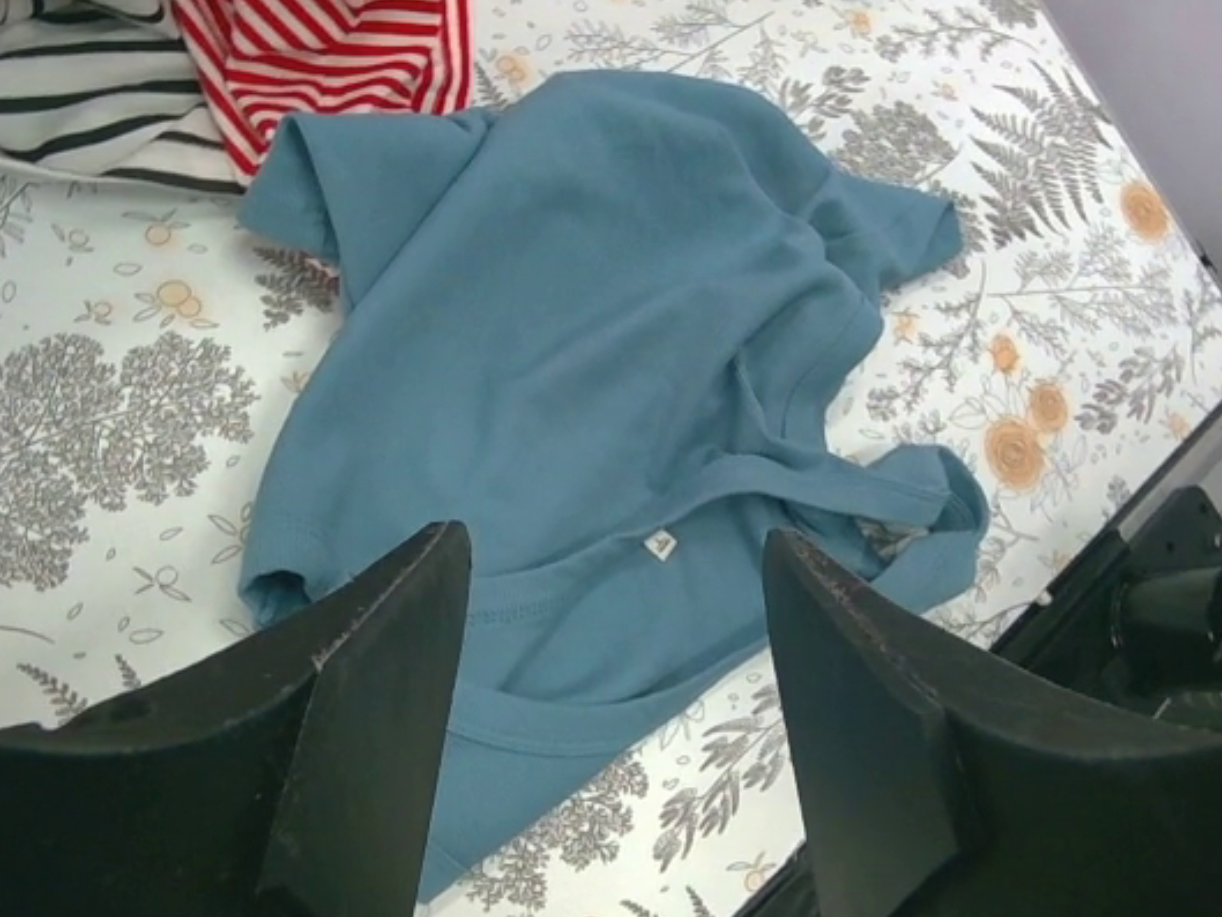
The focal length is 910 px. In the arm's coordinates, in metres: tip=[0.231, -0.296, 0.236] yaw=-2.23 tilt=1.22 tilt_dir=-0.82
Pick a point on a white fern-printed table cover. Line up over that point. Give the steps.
White fern-printed table cover: at (109, 354)
Where the gripper would land: (385, 643)
Offset right in the picture ~ -0.107 m
Offset up in the picture ~ 0.097 m
Picture right, in the arm's axes = (cos(yaw), sin(yaw)) = (cos(-2.23), sin(-2.23)) = (-0.612, -0.790)
Picture up, in the arm's axes = (-sin(yaw), cos(yaw)) = (0.790, -0.612)
Move = offset right * picture right + offset up * picture up = -0.107 * (-0.612, -0.790) + 0.097 * (0.790, -0.612) = (0.142, 0.025) m
Goal = tip + move = (0.231, -0.296) + (0.142, 0.025) = (0.373, -0.271) m
Length of the move = sqrt(0.142**2 + 0.025**2) = 0.144 m
Lined up before the move (within 0.02 m)? 0.144 >= 0.02, so no
